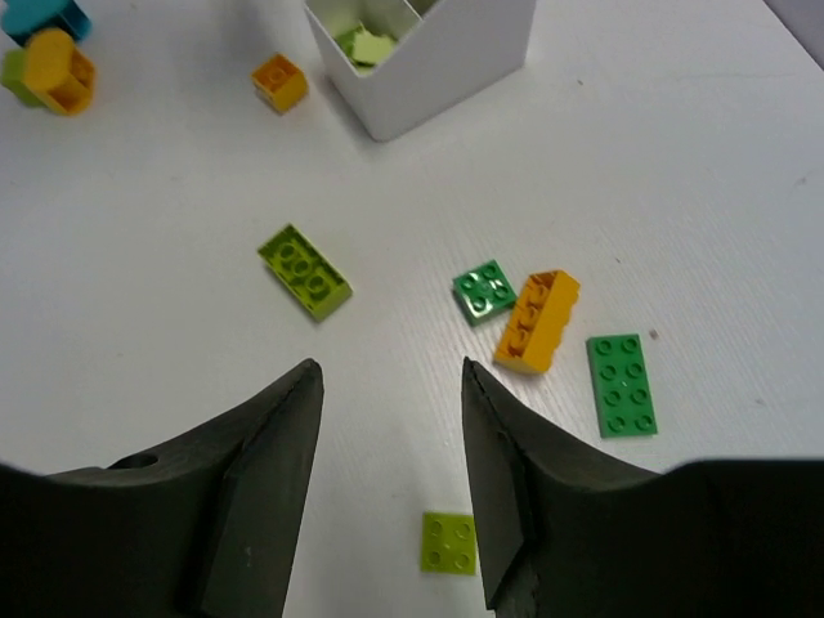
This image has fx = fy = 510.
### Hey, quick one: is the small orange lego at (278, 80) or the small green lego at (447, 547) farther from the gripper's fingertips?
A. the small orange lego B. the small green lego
A. the small orange lego

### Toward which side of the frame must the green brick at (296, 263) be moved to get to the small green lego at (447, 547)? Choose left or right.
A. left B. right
B. right

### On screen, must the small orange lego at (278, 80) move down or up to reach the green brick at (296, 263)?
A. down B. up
A. down

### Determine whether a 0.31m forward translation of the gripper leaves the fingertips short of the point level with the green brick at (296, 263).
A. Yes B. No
B. No

